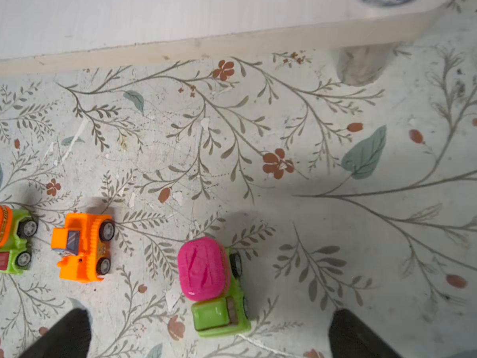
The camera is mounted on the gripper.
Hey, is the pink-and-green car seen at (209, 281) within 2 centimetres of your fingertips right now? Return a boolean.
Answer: False
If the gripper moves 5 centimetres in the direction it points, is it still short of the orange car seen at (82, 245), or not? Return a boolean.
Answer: True
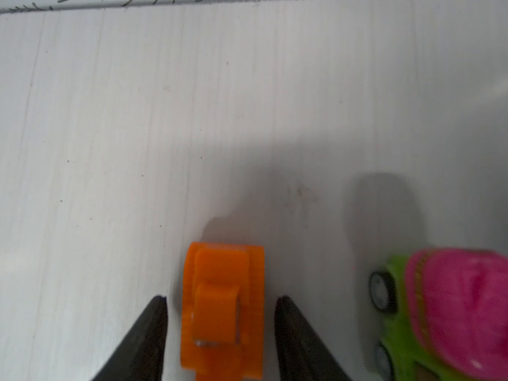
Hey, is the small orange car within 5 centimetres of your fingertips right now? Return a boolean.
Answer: True
